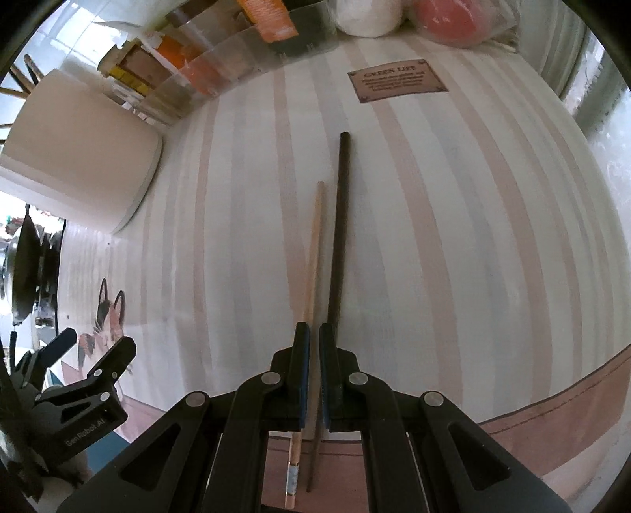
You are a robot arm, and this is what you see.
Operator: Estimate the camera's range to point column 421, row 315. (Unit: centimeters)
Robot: Estimated at 12.1 centimeters.
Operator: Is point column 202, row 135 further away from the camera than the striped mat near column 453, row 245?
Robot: Yes.
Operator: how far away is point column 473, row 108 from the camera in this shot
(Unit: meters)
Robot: It's about 0.122 meters away.
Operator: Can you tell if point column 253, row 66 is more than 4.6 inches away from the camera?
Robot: Yes.
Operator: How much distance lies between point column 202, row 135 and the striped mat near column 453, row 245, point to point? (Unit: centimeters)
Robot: 24.0 centimeters
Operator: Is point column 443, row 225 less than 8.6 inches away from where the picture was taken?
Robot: Yes.
